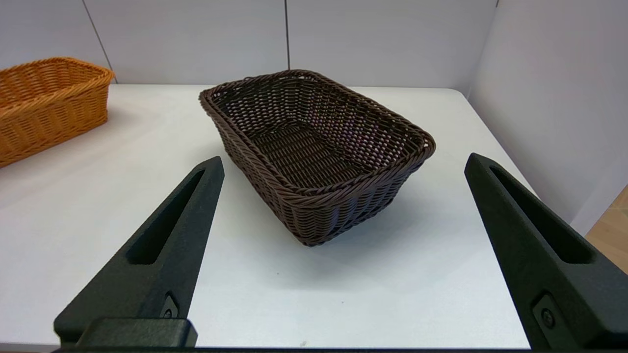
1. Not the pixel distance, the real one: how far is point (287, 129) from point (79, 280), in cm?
It's about 33.6 centimeters.
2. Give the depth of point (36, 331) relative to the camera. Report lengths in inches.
I'd estimate 10.7 inches.
